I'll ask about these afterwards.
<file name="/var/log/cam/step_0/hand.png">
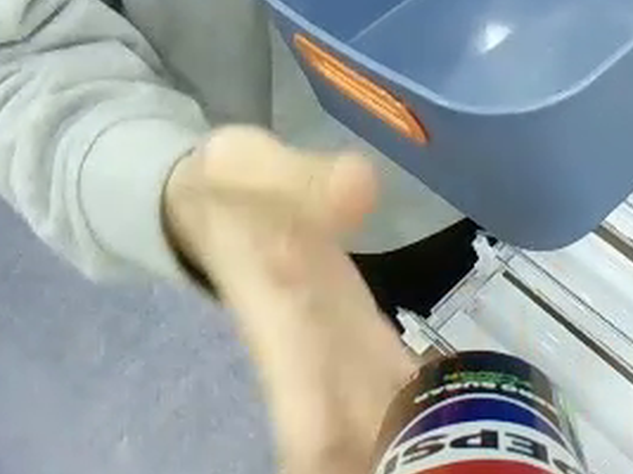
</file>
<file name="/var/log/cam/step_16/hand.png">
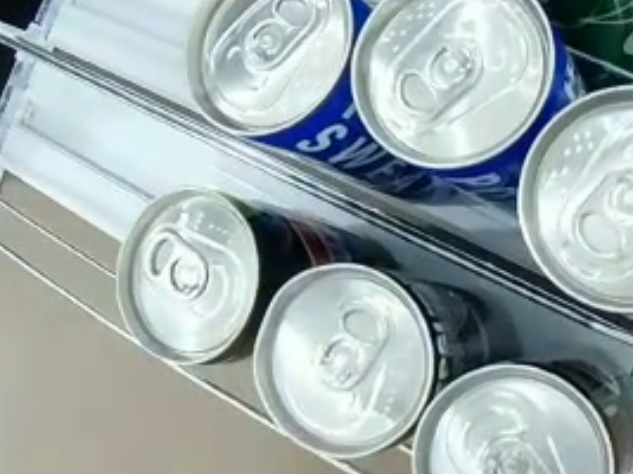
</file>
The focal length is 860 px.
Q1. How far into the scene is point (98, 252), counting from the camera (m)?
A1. 0.4 metres

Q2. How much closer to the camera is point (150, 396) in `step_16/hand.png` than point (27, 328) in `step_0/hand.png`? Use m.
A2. 1.6 metres

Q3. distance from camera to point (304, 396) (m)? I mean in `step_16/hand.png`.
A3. 0.2 metres

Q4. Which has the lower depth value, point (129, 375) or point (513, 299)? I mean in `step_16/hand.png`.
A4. Point (513, 299)

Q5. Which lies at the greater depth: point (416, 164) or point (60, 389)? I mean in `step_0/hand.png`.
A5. Point (60, 389)

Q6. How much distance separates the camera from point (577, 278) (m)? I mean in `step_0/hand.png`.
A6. 0.6 metres

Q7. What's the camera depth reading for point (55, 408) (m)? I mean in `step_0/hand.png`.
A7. 1.8 metres

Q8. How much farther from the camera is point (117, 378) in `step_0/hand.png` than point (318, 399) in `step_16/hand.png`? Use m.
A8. 1.6 metres

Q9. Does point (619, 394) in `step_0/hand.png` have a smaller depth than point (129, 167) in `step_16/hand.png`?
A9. No

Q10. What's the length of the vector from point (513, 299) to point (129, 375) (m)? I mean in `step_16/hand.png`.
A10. 0.2 metres

